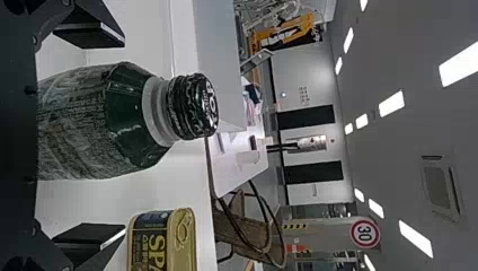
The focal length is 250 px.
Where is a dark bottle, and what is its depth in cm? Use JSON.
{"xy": [116, 113], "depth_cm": 13.0}
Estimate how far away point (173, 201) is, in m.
0.347
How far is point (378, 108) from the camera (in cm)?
546.8
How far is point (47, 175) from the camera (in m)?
0.155
